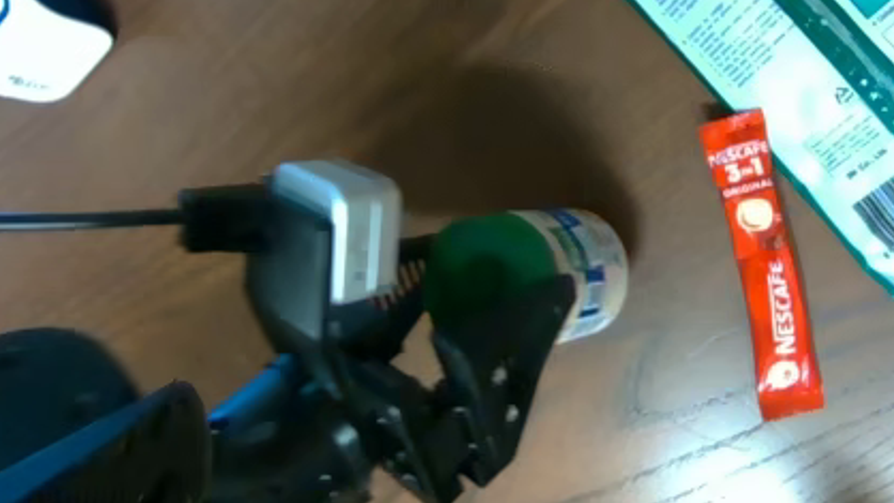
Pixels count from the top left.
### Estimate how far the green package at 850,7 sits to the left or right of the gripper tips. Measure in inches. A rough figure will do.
Right: 5 in

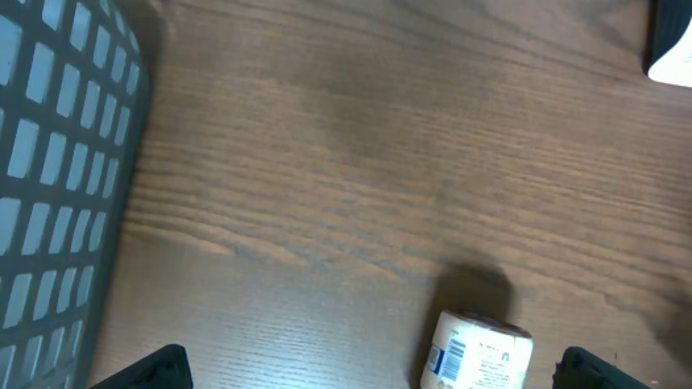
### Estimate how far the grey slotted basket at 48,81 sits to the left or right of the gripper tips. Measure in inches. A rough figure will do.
Left: 6 in

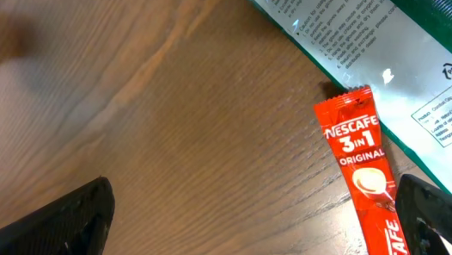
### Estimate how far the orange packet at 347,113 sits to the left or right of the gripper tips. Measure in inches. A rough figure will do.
Right: 2 in

